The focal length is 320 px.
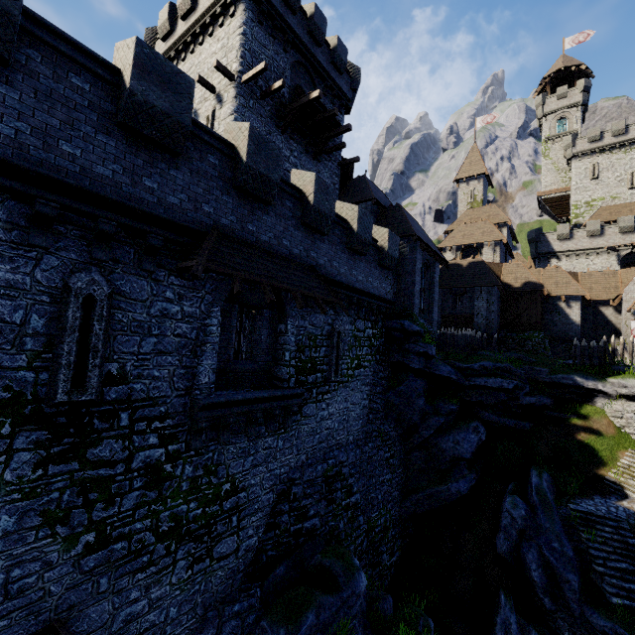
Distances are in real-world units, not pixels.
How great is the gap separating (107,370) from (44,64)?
5876mm

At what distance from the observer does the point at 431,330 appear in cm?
2230

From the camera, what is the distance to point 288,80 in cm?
1919

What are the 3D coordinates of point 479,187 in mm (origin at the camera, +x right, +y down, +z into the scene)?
(20917, -16823, 40938)

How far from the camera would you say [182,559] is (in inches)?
329

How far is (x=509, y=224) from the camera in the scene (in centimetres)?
3525

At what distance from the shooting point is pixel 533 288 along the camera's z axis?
2833 centimetres

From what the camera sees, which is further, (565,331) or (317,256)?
(565,331)

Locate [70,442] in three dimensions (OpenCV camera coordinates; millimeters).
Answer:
(-5002, 2526, 6441)

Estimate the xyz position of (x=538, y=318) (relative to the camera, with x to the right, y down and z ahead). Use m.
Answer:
(19.46, 0.13, 27.98)

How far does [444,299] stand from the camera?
30.4m

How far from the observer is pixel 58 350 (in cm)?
621

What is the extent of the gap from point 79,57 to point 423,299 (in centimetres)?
2072

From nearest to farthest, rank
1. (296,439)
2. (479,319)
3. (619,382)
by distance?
(296,439) < (619,382) < (479,319)

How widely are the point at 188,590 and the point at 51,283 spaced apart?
848cm

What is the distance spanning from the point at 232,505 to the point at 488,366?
17.9 meters

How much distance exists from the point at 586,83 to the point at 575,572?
65.4m

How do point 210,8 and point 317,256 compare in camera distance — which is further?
point 210,8

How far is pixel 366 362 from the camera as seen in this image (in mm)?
16094

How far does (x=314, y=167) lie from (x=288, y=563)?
21416 millimetres

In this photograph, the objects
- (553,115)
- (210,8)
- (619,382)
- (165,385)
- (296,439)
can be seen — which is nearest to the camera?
(165,385)

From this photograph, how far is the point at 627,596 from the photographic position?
12.4 m

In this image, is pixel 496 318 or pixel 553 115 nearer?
pixel 496 318
